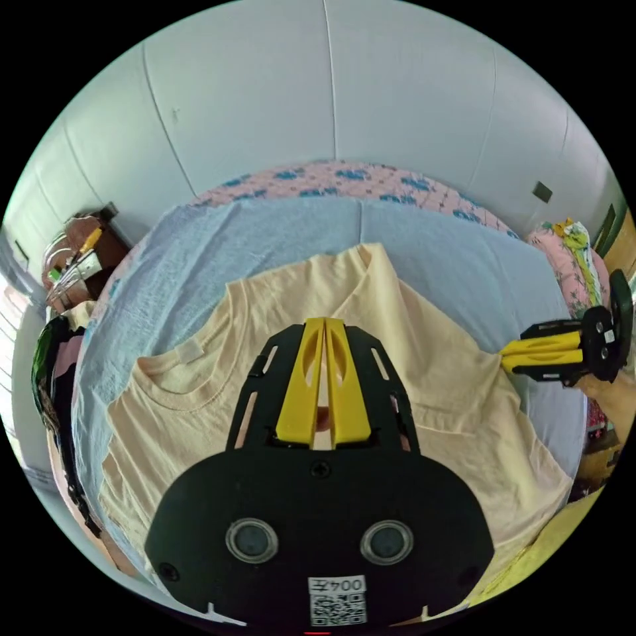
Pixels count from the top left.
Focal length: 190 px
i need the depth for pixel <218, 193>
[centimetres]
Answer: roughly 48 cm
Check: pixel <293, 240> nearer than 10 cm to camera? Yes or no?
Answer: no
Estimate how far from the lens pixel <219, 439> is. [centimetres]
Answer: roughly 19 cm
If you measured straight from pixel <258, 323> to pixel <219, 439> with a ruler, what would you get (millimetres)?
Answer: roughly 161 mm
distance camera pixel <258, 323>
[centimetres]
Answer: roughly 24 cm
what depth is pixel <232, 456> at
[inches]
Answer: roughly 2 in
